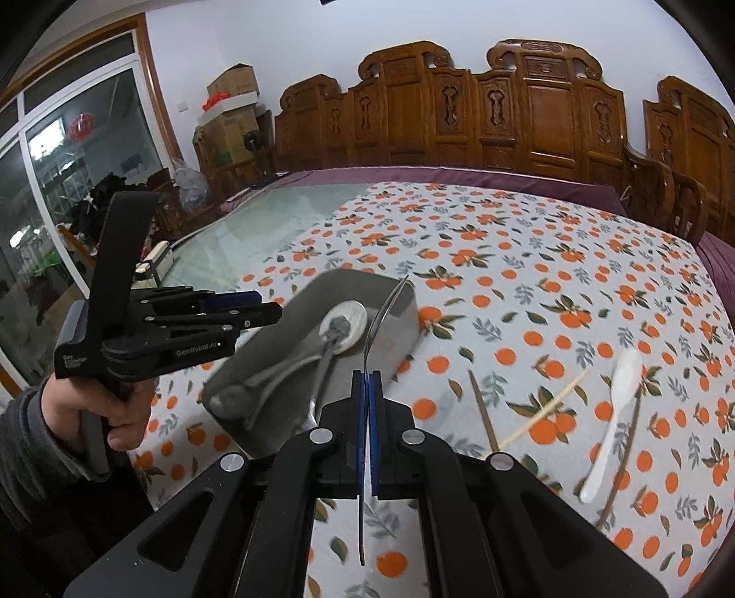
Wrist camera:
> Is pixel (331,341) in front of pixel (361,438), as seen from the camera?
no
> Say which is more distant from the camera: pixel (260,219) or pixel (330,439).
pixel (260,219)
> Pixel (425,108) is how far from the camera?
roughly 108.0 cm
